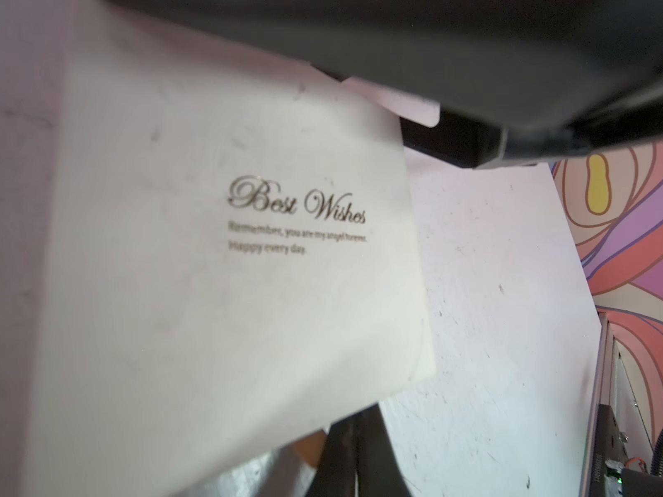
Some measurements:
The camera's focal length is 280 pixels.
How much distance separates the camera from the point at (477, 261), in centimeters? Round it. 20 cm
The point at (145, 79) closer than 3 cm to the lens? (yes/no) no
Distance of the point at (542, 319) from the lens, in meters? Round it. 0.25 m
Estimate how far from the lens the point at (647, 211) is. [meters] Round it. 0.38 m
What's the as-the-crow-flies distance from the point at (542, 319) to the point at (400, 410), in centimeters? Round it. 22 cm
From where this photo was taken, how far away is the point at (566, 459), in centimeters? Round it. 22 cm
